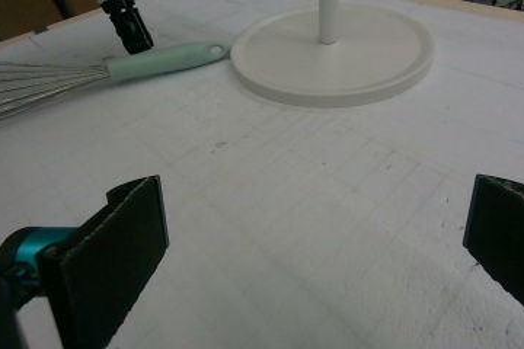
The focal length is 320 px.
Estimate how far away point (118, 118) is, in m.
0.29
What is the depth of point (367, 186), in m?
0.21
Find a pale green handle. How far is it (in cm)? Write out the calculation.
Pixel: (181, 57)
Edges: (110, 71), (228, 48)
Size in pixels = √((228 - 110)² + (71 - 48)²) = 120 px
Actual size ≈ 12.5 cm
Distance = focal length · actual size / size in pixels = 320 · 12.5 / 120 = 33.3 cm
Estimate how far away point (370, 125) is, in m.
0.25
